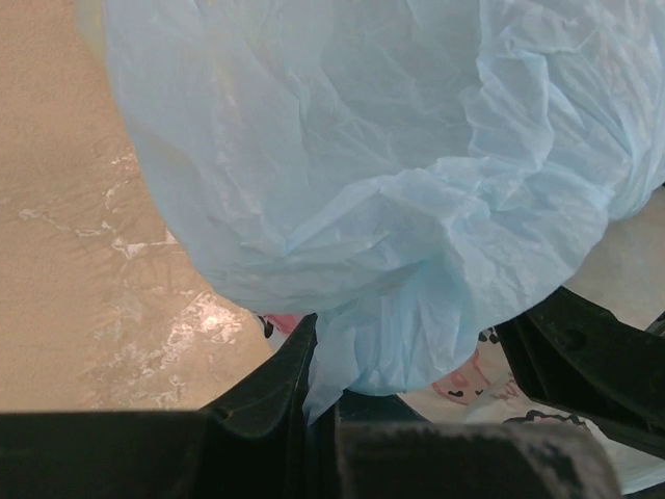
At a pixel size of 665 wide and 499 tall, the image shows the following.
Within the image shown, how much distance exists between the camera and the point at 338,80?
0.746 ft

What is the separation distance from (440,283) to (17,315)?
0.26 meters

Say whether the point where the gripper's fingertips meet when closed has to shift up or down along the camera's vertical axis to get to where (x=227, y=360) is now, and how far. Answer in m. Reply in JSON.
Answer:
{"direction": "down", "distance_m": 0.043}

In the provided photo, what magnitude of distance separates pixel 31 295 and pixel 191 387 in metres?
0.10

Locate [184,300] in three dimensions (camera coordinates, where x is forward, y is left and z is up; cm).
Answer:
(26.7, 8.8, -3.1)

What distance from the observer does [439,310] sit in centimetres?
10.2

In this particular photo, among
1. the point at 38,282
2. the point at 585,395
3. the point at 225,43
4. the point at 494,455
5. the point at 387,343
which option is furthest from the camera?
the point at 38,282

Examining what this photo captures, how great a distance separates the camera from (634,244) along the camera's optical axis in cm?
28.7

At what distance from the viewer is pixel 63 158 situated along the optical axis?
9.55 inches

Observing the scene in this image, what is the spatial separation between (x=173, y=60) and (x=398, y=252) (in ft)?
0.57

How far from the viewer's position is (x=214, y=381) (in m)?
0.28

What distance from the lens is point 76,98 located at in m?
0.24

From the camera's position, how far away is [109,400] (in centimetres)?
27.6

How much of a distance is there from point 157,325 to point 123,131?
0.11m

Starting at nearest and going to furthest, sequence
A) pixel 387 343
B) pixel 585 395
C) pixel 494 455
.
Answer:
pixel 494 455 < pixel 387 343 < pixel 585 395

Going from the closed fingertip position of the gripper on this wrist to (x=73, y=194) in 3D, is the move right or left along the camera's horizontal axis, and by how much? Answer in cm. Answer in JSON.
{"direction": "left", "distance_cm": 13.9}

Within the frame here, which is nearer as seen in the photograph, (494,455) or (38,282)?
(494,455)

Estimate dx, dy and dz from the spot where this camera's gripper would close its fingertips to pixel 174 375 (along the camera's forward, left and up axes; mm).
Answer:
(129, 95, -52)

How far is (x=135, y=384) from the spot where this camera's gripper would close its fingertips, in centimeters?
18.3

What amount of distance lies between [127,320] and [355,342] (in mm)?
203

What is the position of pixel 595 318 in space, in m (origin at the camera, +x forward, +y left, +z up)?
(0.139, -0.084, -0.022)

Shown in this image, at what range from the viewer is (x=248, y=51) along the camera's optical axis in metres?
0.23

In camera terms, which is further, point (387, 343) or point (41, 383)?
point (41, 383)

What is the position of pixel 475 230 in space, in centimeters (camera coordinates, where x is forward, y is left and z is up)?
(10.3, -3.3, 0.4)

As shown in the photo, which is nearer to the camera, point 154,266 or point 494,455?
point 494,455

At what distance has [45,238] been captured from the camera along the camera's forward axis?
0.25 m
